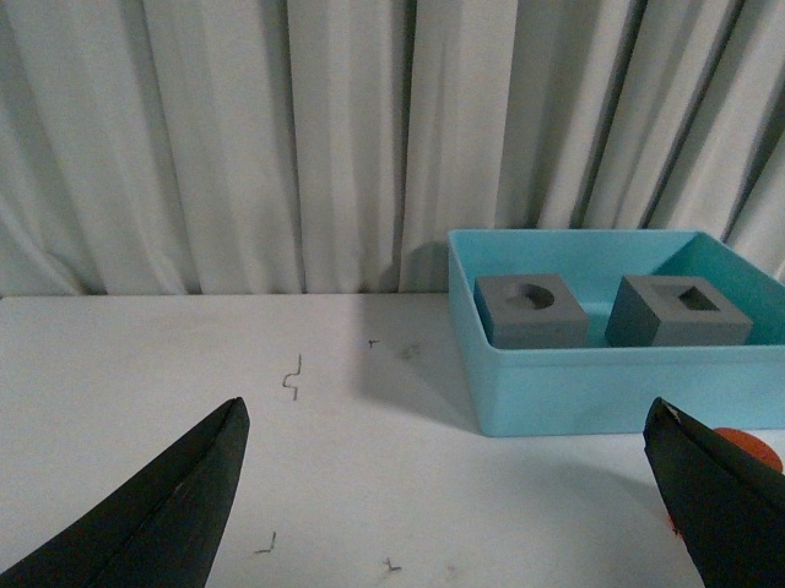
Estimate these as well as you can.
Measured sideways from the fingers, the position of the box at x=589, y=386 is 6.1 inches to the right.
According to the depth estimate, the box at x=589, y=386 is 15.9 inches from the camera.
